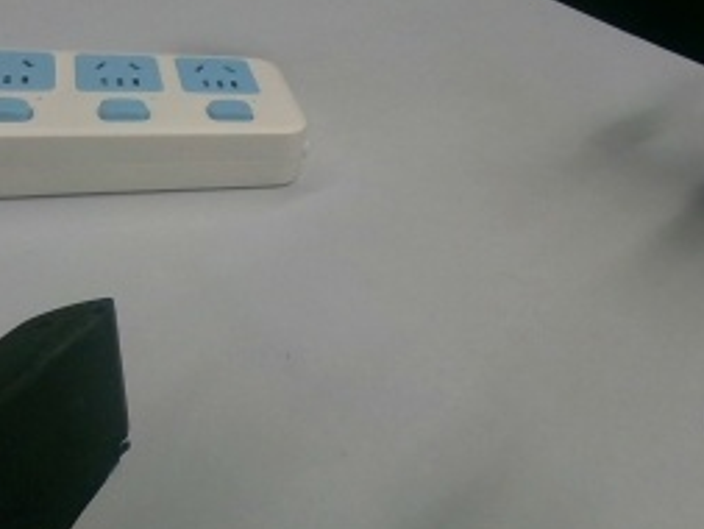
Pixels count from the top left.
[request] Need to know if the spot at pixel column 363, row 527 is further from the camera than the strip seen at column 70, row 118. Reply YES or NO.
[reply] NO
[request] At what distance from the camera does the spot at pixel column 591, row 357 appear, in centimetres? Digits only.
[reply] 23
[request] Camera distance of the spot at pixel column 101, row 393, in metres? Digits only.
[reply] 0.08
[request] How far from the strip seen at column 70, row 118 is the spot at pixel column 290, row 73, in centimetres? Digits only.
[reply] 16
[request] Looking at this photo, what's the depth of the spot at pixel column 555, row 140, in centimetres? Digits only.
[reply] 36
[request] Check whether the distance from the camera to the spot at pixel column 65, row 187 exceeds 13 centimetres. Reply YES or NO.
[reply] YES
